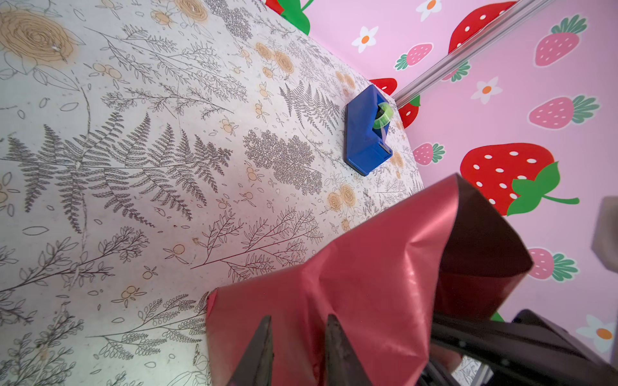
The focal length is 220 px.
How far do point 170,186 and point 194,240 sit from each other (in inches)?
2.02

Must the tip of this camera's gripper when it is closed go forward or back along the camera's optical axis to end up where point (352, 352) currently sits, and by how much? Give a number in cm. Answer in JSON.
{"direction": "back", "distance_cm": 2.3}

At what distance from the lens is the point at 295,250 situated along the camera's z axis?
26.5 cm

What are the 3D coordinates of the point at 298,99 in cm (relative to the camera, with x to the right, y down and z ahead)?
(-0.3, -16.4, 36.5)

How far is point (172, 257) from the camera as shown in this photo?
182 millimetres

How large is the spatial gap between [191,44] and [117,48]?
0.081 m

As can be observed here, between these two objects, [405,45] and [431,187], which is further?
[405,45]

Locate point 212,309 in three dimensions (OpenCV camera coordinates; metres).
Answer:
(-0.071, 0.081, 0.176)

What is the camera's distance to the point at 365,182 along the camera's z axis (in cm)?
42.3

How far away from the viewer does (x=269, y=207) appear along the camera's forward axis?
26.1cm

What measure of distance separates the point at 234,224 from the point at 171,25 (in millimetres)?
231

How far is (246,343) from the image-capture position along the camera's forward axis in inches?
5.19

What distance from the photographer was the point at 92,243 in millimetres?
153

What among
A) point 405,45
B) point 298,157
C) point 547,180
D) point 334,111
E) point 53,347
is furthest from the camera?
point 405,45

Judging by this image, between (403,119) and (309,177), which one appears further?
(403,119)

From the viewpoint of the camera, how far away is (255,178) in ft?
0.853

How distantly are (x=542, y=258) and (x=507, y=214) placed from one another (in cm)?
10.8

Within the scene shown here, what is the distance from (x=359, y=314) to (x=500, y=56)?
31.71 inches

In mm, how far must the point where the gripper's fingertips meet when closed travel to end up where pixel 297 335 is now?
7

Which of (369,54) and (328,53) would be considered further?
(369,54)

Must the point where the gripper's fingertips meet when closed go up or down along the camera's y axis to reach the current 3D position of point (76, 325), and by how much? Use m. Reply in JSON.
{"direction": "down", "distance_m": 0.022}

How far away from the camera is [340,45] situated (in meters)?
0.535

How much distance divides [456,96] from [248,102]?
657 millimetres

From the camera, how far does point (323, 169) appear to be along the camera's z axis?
1.148 feet

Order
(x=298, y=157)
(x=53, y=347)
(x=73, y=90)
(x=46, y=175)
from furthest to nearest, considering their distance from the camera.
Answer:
(x=298, y=157) > (x=73, y=90) > (x=46, y=175) > (x=53, y=347)

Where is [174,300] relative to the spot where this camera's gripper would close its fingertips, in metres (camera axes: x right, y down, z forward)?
(-0.100, 0.023, 0.080)

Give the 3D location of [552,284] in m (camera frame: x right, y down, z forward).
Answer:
(0.560, 0.167, 0.476)
